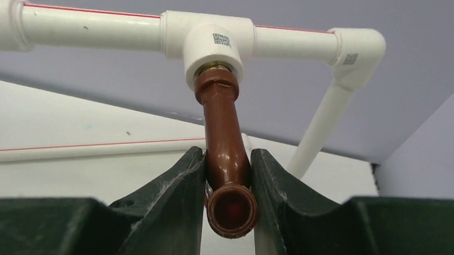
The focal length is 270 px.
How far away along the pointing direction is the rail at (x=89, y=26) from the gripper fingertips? 2.7 in
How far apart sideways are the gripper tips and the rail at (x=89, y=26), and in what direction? 3.4 in left
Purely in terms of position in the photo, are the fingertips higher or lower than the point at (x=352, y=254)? higher
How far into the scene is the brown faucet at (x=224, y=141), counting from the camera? 5.4 in
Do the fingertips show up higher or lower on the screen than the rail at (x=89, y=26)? lower
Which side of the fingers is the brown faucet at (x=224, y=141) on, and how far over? 0.1 in left
